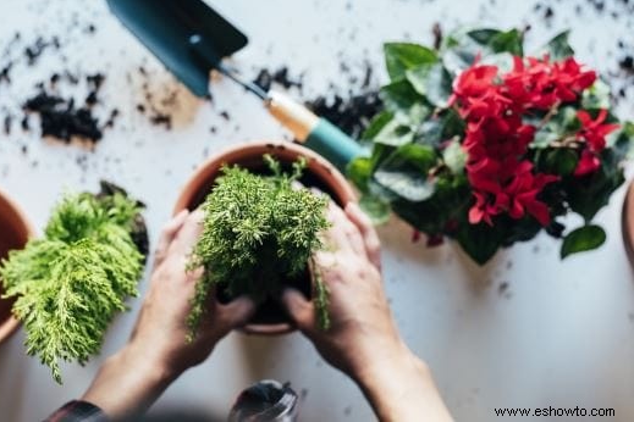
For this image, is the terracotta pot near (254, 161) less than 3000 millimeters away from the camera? Yes.
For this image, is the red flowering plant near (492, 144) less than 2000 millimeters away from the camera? Yes.
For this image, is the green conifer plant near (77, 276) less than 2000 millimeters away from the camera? Yes.
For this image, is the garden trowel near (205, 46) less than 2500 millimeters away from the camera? Yes.
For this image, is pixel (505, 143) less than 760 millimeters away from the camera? No.
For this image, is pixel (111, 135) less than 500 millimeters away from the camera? No.
